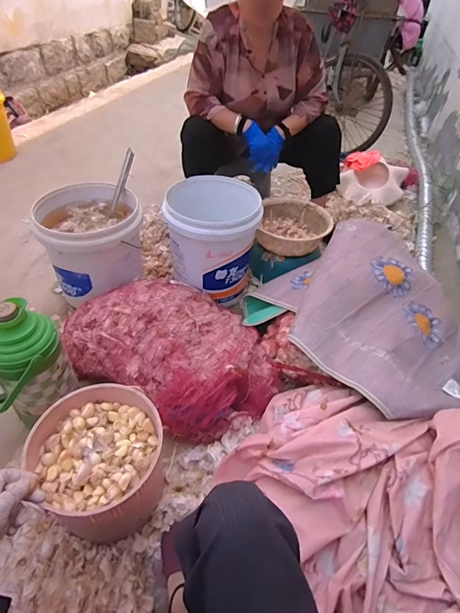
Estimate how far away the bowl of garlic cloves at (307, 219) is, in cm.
148.8
